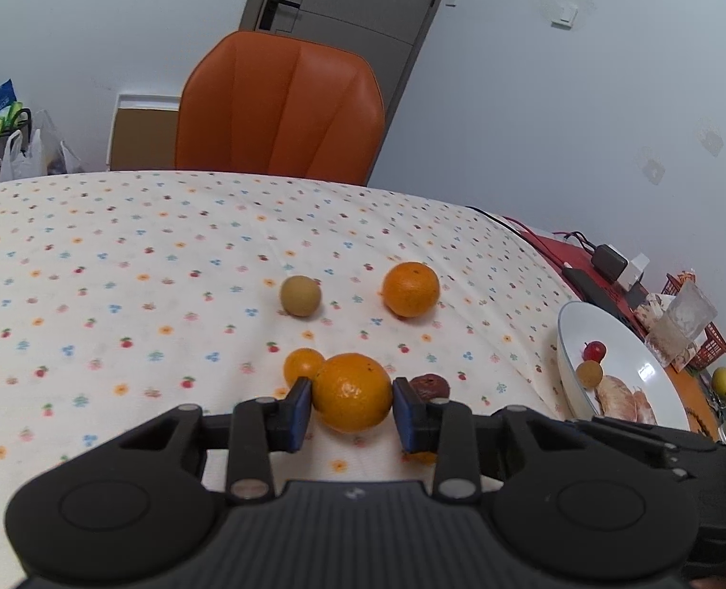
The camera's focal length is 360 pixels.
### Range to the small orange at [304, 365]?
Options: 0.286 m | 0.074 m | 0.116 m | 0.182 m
0.182 m

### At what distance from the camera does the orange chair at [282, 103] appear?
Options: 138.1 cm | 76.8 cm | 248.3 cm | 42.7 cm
76.8 cm

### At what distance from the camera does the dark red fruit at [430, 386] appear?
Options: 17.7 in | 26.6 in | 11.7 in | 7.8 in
7.8 in

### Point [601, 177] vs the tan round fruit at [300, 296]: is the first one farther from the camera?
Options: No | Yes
Yes

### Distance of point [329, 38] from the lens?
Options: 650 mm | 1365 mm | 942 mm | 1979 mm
1365 mm

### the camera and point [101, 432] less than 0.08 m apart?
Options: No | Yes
No

